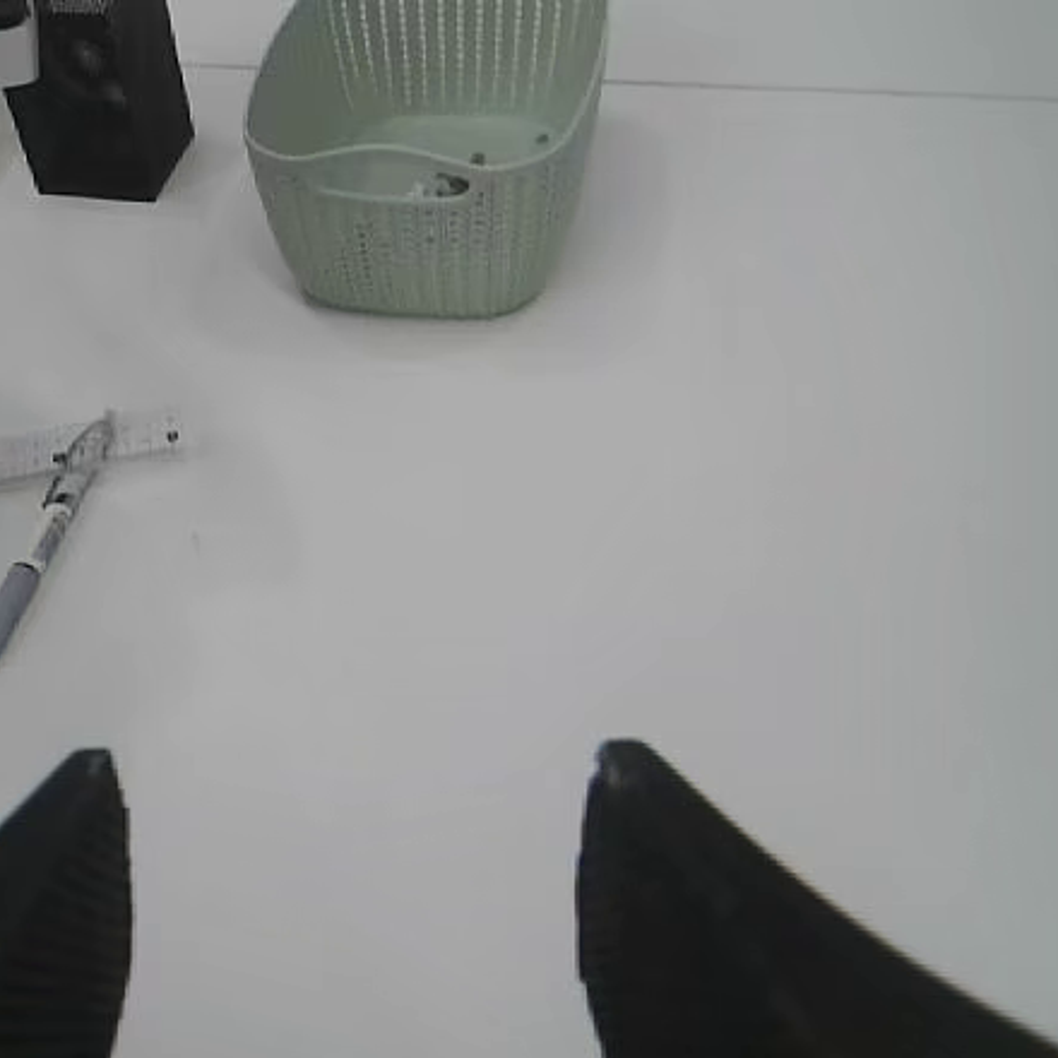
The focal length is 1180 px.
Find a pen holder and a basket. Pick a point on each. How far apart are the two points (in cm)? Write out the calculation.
Pen holder: pixel (102, 99), depth ≈ 61.6 cm
Basket: pixel (426, 169), depth ≈ 52.0 cm
Difference across the image ≈ 17.6 cm
Depth difference = 61.6 − 52.0 = 9.6 cm
Straight-line distance = √(difference across the image² + depth difference²) = √(17.6² + 9.6²) = 20.0 cm
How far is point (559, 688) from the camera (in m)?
0.431
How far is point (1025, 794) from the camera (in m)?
0.389
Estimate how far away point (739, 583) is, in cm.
45.4
